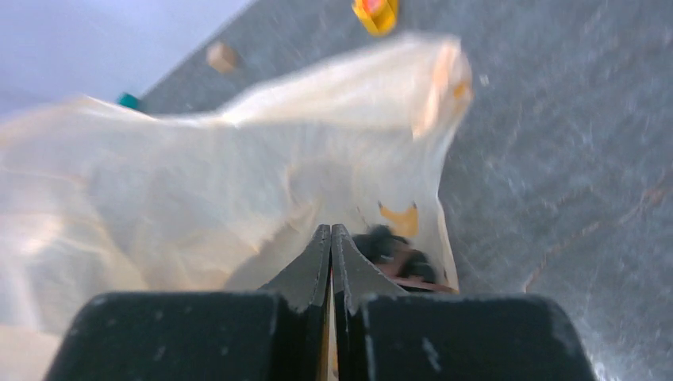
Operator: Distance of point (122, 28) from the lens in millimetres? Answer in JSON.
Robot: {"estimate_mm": 563}
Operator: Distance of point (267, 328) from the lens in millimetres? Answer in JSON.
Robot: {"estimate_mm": 33}
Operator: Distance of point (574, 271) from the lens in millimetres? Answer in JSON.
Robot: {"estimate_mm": 238}
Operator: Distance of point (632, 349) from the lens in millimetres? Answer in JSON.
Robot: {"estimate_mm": 211}
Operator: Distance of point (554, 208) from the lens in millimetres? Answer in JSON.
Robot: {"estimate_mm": 256}
